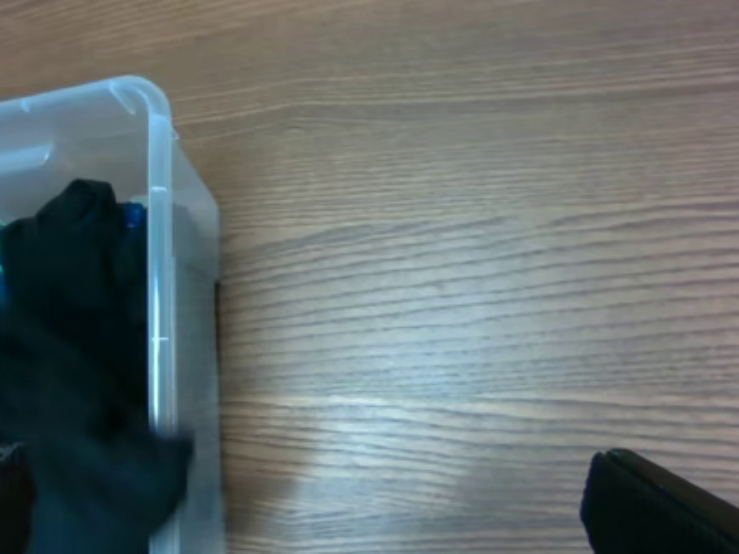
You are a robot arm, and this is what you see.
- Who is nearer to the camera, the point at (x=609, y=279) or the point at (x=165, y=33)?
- Closer: the point at (x=609, y=279)
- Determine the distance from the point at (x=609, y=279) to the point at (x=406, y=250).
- ~13.3 cm
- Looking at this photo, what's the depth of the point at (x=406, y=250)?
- 42.4 cm from the camera.
